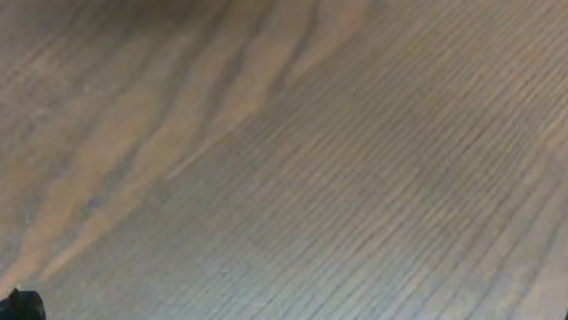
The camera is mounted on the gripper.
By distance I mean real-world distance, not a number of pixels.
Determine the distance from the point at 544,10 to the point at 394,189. approx. 0.131 m
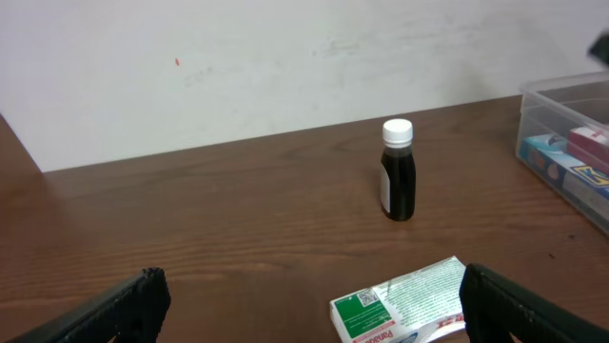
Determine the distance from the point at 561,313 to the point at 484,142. approx. 0.476 m
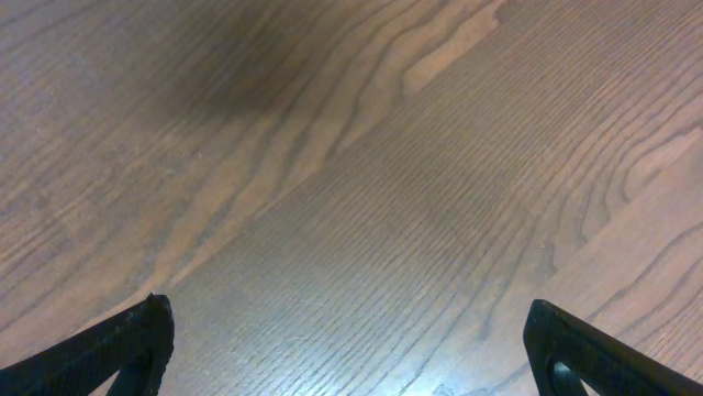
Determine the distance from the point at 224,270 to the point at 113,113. approx. 0.137 m
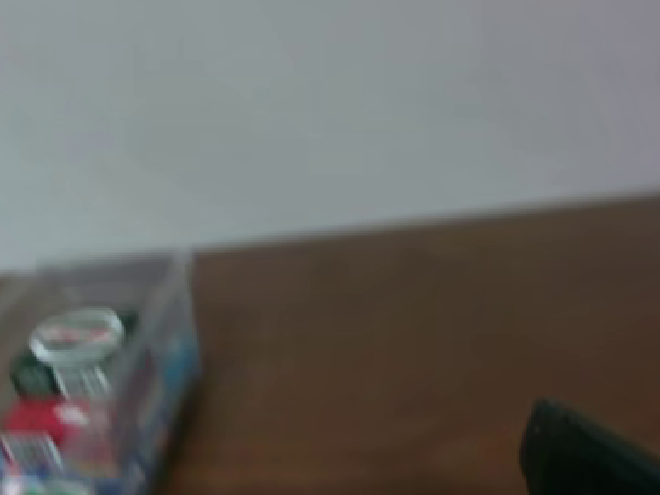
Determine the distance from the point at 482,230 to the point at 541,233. approx. 0.055 m
